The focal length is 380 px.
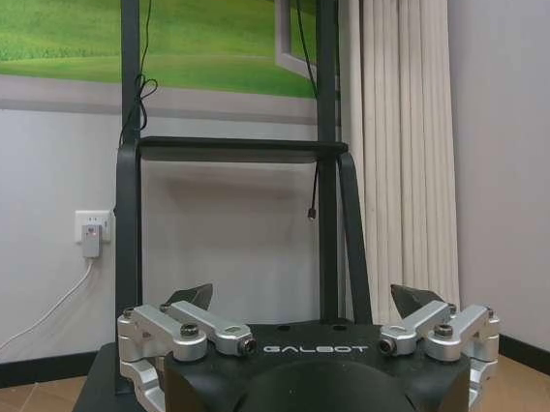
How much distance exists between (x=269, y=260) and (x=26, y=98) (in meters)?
0.779

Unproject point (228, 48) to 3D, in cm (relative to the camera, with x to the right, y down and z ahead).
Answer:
(-13.8, -46.5, 111.5)

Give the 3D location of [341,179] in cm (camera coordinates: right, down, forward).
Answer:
(16.6, -6.6, 94.0)

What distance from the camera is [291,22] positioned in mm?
1176

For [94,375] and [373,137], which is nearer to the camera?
[94,375]

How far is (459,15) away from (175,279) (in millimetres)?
1201

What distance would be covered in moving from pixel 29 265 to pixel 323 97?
0.892 metres

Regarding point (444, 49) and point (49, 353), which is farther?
point (444, 49)

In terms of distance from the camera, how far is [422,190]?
115.5cm

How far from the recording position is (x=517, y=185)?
1.024 meters

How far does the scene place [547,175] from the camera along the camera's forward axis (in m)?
0.946

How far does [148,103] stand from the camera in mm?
1051

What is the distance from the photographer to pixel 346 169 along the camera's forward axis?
0.943 meters

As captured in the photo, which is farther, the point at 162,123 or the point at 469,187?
the point at 469,187

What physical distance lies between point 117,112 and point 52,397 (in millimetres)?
722

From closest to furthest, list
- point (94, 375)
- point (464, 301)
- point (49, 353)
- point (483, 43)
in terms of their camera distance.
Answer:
point (94, 375) → point (49, 353) → point (483, 43) → point (464, 301)

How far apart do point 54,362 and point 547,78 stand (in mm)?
1458

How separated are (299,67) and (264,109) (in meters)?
0.184

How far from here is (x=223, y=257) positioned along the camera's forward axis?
3.668ft

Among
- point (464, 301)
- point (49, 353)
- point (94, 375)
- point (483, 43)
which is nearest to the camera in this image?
point (94, 375)

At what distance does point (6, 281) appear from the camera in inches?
37.42

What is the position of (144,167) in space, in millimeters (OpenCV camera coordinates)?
(-358, -105, 1050)

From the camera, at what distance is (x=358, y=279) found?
0.898 m
